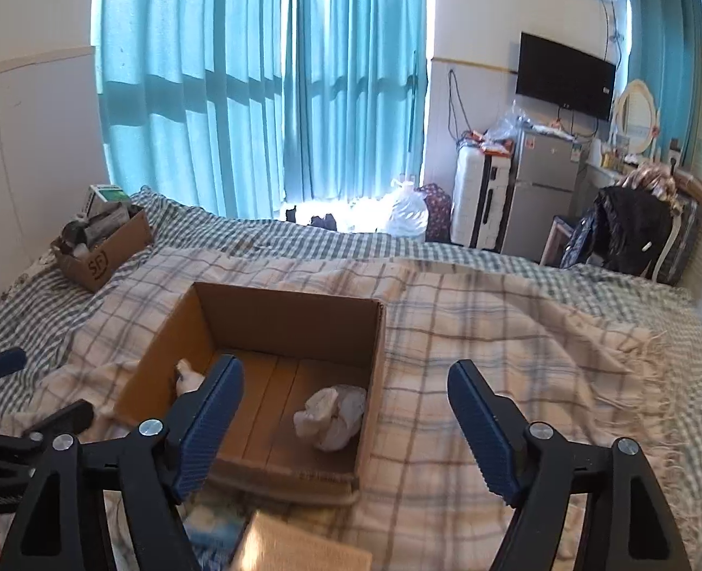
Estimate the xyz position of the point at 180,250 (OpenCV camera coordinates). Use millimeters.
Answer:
(-343, -68, 608)

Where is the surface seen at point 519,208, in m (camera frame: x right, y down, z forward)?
(0.991, -0.442, 1.747)

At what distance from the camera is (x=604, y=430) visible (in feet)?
0.957

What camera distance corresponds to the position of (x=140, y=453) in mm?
64

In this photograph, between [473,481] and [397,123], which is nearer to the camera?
[473,481]

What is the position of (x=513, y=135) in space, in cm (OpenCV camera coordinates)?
(95.4, -86.5, 164.3)

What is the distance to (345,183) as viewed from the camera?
2.404 meters

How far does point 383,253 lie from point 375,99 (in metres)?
1.848

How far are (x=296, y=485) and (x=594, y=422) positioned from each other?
0.346m

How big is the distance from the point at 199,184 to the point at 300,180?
1.174m

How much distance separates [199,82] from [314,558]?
4.920ft

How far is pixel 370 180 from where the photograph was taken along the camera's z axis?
236.5 cm

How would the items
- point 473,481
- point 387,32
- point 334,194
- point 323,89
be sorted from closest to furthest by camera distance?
point 473,481 < point 387,32 < point 323,89 < point 334,194

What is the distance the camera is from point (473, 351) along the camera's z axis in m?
0.417

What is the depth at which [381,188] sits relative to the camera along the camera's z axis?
2.383m

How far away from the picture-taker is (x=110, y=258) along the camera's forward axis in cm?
55.7

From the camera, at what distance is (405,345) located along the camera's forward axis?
1.421 ft

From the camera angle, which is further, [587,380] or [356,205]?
[356,205]

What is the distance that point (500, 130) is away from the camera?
172.2 centimetres

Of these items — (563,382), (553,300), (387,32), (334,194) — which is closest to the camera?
(563,382)

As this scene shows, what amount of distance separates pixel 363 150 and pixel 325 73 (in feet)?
2.051

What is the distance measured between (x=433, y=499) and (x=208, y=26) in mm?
1662

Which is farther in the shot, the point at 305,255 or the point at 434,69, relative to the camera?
the point at 434,69
